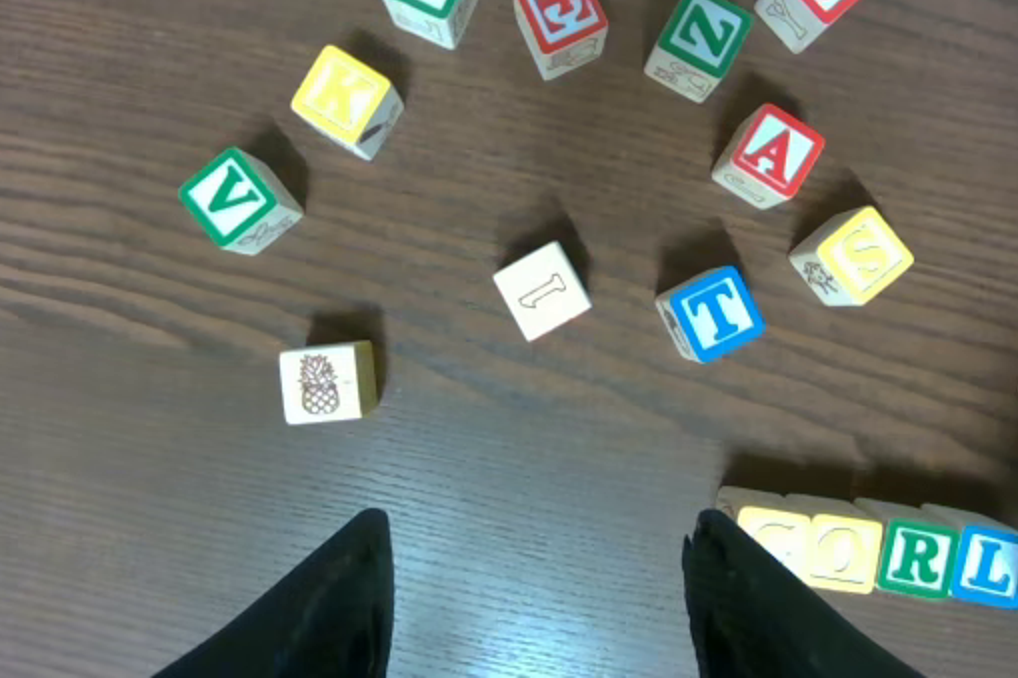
Prompt: If a robot mixed up left and right and fetched what it thought was the left one of the red-lettered cube located at (767, 159) and the yellow-faced cube located at (351, 107) in this image, which would it bring, the red-lettered cube located at (767, 159) or the yellow-faced cube located at (351, 107)?
Response: the red-lettered cube

Prompt: If the image is rotated 180 degrees, which side of the blue-lettered cube located at (711, 315) does the yellow-faced cube located at (351, 107) end up on: right or left?
Response: right

Prompt: Cropping slivers off the image's upper edge, which object is lost sooner, the blue-lettered cube located at (711, 315) or the yellow-faced cube located at (351, 107)?
Response: the yellow-faced cube

